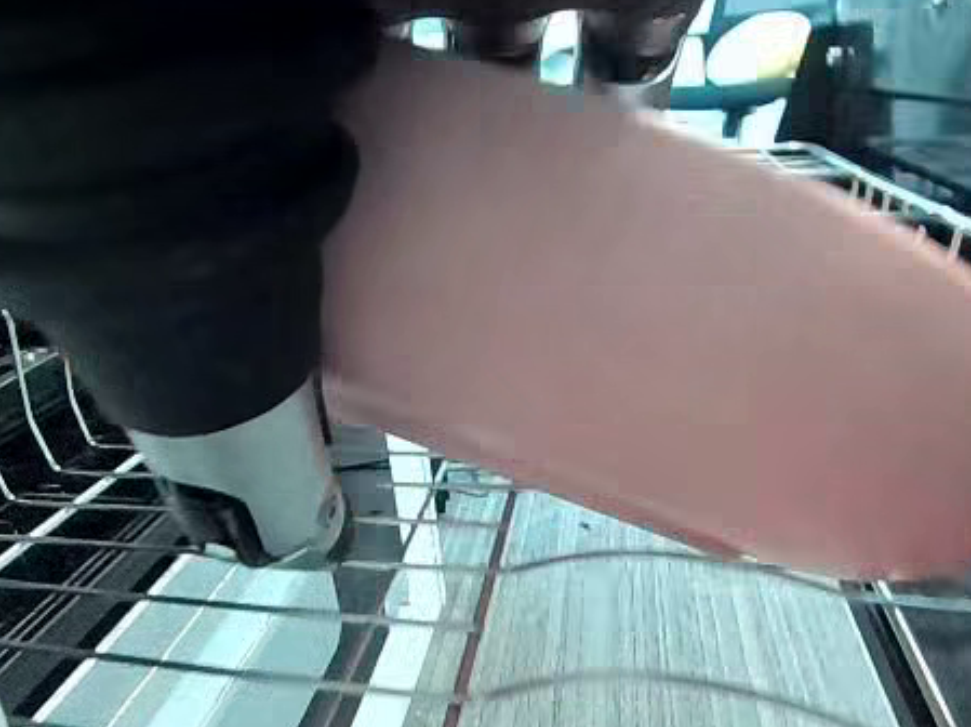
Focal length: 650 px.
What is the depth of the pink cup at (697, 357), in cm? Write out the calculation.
Physical span ~ 4.3 cm
Opposite edges: (638, 523), (765, 166)
Span in the image = sqrt((765 - 638)**2 + (523 - 166)**2) = 379 px
Depth = focal length * physical span / span in the image = 650 * 4.3 / 379 = 7.4 cm
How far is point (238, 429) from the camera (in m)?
0.068
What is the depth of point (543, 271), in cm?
6.8
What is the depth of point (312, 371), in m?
0.069
